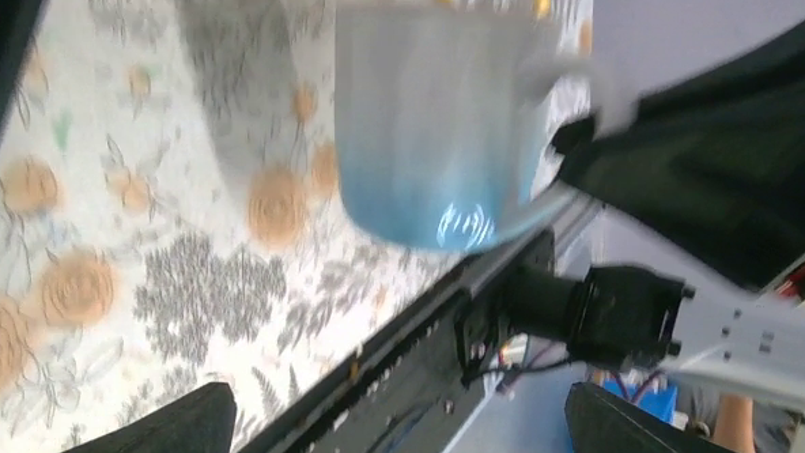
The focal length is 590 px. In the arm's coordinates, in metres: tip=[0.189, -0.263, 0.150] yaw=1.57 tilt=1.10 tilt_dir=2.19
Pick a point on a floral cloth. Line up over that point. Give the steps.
Floral cloth: at (170, 270)
Spot straight below the gripper: (86, 297)
Gap right in the picture ≈ 0.037 m
Gap up in the picture ≈ 0.003 m
Picture right, in the arm's axes = (cos(yaw), sin(yaw)) = (cos(1.57), sin(1.57)) = (0.001, 1.000)
Picture up, in the arm's axes = (-sin(yaw), cos(yaw)) = (-1.000, 0.001)
Move = gap right × picture right + gap up × picture up = 0.037 × (0.001, 1.000) + 0.003 × (-1.000, 0.001) = (-0.003, 0.037) m
Goal = tip + move = (0.189, -0.263) + (-0.003, 0.037) = (0.186, -0.226) m
Distance to move = √((-0.003)² + 0.037²) = 0.037 m
Lined up before the move (within 0.02 m)? 0.037 ≥ 0.02, so no
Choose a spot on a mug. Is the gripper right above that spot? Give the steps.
Mug: at (450, 72)
Spot straight below the gripper: (86, 297)
Gap right in the picture ≈ 0.076 m
Gap up in the picture ≈ 0.079 m
Picture right, in the arm's axes = (cos(yaw), sin(yaw)) = (cos(1.57), sin(1.57)) = (0.001, 1.000)
Picture up, in the arm's axes = (-sin(yaw), cos(yaw)) = (-1.000, 0.001)
Move = gap right × picture right + gap up × picture up = 0.076 × (0.001, 1.000) + 0.079 × (-1.000, 0.001) = (-0.079, 0.076) m
Goal = tip + move = (0.189, -0.263) + (-0.079, 0.076) = (0.110, -0.187) m
Distance to move = √((-0.079)² + 0.076²) = 0.110 m
Lined up (within 0.02 m)? 0.110 ≥ 0.02, so no
